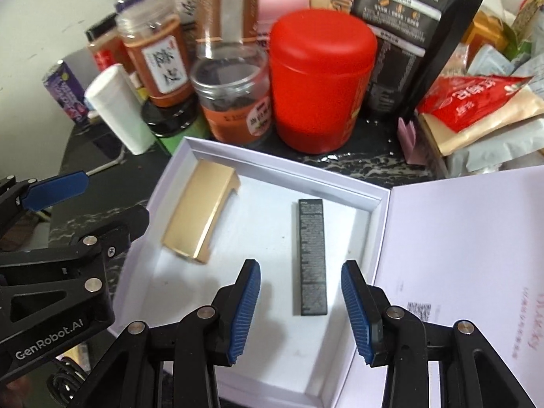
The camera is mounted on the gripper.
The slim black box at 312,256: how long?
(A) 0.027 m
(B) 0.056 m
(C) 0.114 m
(C) 0.114 m
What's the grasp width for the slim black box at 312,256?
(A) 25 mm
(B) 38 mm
(A) 25 mm
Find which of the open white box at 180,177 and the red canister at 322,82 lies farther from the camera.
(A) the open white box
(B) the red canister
(A) the open white box
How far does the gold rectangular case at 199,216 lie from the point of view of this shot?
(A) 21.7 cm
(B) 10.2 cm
(A) 21.7 cm
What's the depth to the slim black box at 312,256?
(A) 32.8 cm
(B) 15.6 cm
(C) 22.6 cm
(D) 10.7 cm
(C) 22.6 cm
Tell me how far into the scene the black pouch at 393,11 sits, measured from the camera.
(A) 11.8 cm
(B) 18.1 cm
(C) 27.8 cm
(B) 18.1 cm
